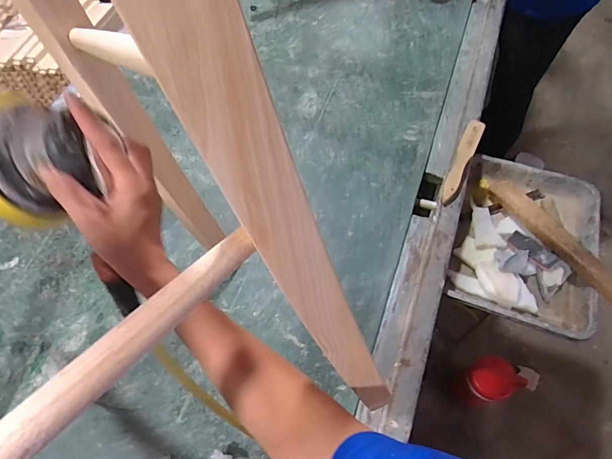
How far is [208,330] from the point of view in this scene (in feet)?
1.143

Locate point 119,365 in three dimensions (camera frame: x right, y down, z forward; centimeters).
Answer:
(-10.2, 7.5, 21.1)

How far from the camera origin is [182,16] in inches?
7.00

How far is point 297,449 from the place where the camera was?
325 millimetres

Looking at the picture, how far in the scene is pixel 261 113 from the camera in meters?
0.213

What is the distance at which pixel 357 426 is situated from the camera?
1.056 feet

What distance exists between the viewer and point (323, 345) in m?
0.342

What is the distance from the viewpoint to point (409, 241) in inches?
28.17

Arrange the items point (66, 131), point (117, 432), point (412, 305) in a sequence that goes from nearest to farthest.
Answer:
point (66, 131)
point (117, 432)
point (412, 305)

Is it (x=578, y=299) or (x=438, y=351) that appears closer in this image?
(x=578, y=299)

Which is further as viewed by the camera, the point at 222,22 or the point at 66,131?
the point at 66,131

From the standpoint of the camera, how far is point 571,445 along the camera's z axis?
3.685 feet

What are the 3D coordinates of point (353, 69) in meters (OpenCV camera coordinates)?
(0.112, -0.368, 0.929)

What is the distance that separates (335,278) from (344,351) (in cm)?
9.6

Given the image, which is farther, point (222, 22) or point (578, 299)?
point (578, 299)

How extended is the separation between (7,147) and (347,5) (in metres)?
0.959

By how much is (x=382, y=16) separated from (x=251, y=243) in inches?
38.29

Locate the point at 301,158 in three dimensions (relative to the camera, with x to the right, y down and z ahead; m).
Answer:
(-0.007, -0.144, 0.811)

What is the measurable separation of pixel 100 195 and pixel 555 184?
2.957ft

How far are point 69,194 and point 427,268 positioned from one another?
0.563 m

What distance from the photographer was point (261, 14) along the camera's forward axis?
1060mm

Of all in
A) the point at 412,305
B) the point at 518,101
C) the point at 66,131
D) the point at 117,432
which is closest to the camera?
the point at 66,131

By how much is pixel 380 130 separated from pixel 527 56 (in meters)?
0.582
